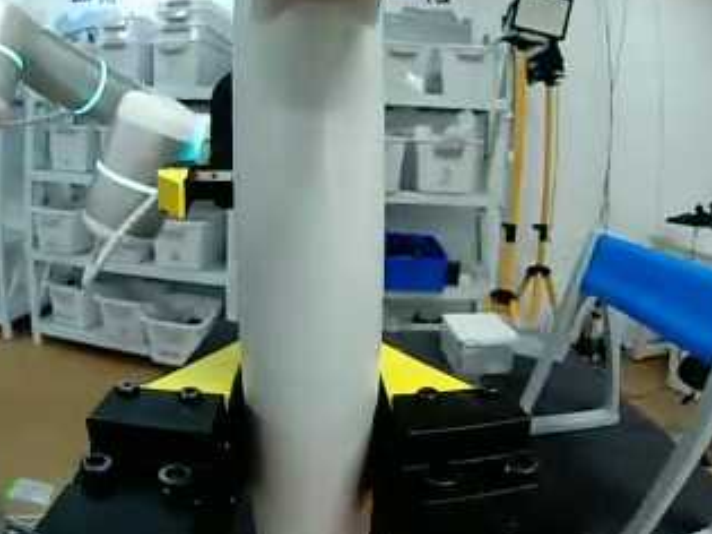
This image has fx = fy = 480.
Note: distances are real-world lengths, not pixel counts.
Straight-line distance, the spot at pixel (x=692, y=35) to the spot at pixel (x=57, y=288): 422 cm.
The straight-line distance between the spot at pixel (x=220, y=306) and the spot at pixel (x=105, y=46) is 140 cm.
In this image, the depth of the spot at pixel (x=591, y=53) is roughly 238 cm.
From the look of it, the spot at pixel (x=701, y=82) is 242 cm from the camera.
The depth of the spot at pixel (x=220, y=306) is 230 cm.
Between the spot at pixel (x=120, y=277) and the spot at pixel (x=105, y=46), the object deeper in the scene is the spot at pixel (x=120, y=277).
